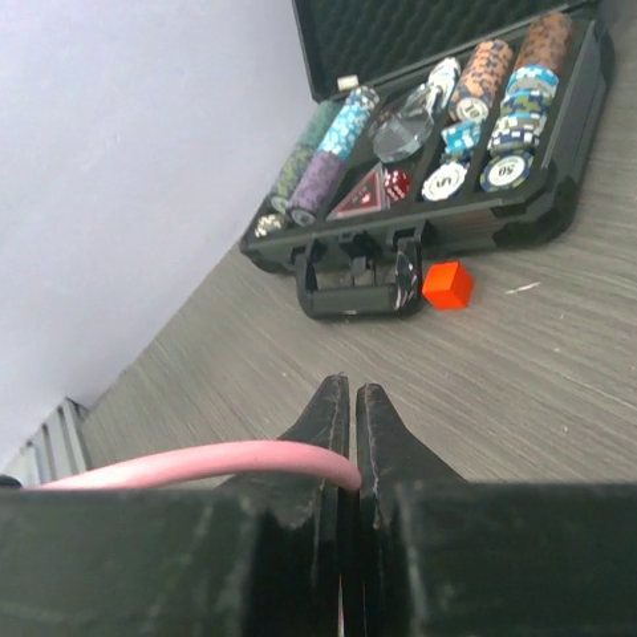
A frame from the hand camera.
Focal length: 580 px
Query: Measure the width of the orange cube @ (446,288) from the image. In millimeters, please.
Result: 38 mm
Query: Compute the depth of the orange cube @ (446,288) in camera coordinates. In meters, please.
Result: 0.409 m
